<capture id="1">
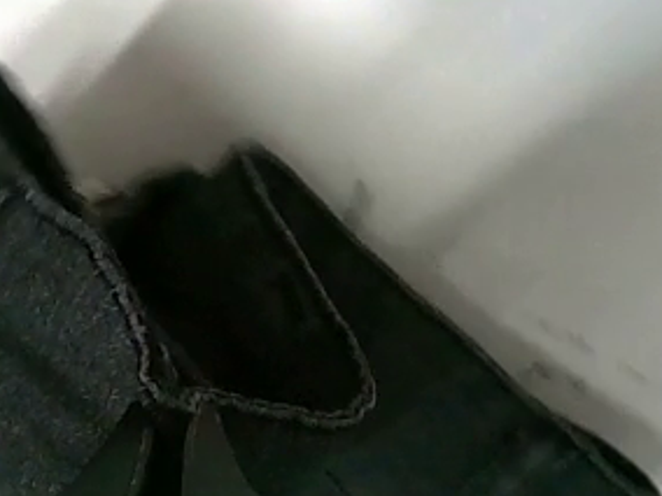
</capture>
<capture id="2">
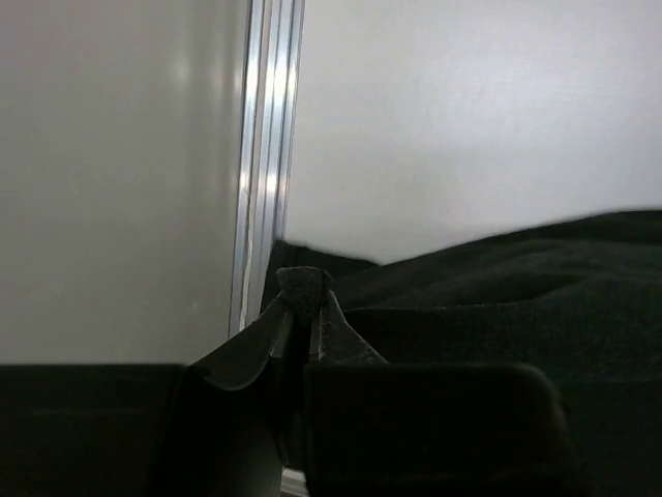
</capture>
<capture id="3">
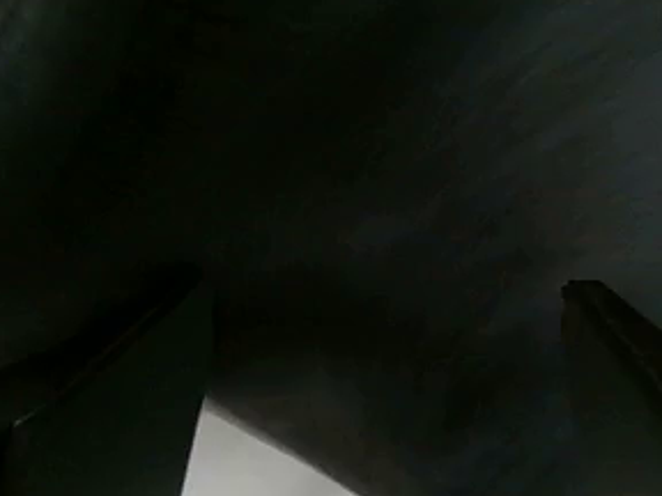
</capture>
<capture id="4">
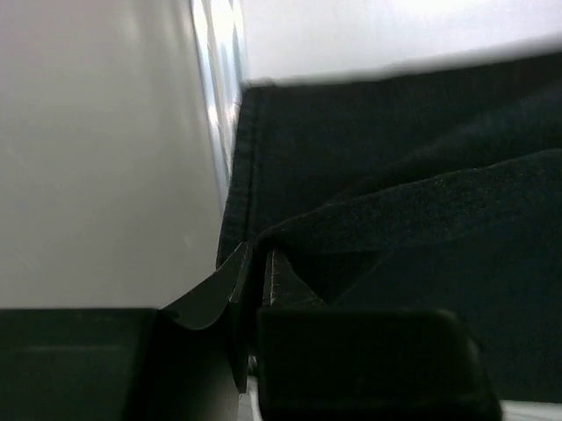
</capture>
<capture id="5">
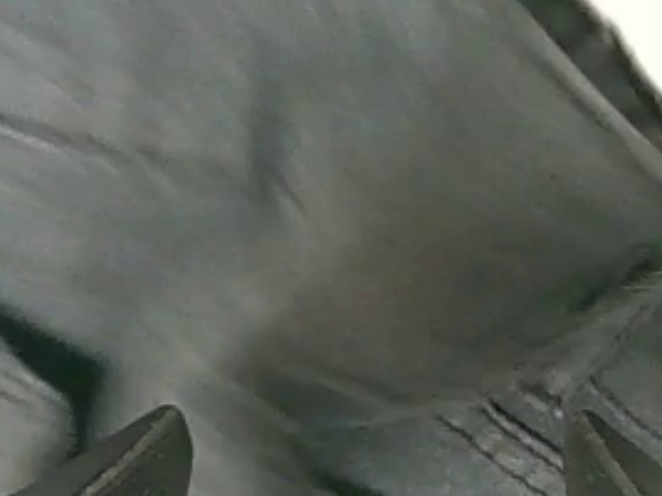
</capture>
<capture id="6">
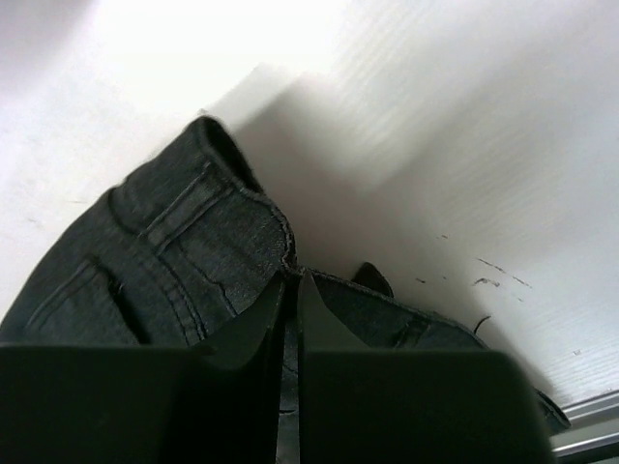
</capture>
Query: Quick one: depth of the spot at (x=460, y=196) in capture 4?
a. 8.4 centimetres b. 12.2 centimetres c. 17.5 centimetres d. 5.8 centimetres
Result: c
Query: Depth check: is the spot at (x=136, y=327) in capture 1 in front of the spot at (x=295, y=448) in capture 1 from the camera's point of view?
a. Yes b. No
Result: a
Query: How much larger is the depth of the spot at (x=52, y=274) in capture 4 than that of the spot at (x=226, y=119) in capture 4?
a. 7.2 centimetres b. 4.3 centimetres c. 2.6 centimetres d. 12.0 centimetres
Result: d
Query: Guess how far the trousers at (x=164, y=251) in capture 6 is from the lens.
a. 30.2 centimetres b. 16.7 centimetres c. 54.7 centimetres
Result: b
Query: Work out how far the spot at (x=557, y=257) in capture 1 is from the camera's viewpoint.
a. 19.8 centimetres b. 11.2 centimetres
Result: a
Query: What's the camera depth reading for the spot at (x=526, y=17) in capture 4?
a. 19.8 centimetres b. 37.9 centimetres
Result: a
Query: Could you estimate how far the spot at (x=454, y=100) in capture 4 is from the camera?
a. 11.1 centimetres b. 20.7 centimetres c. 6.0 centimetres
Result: b
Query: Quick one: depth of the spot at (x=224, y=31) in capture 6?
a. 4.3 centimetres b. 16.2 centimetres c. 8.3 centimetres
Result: b
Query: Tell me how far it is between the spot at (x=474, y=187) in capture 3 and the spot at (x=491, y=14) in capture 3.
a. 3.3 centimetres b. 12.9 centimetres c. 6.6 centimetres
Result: a
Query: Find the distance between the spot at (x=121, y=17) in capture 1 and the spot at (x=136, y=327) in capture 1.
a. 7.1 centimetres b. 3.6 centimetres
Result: a
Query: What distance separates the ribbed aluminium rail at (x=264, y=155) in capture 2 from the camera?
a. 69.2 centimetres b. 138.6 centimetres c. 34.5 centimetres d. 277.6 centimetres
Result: c
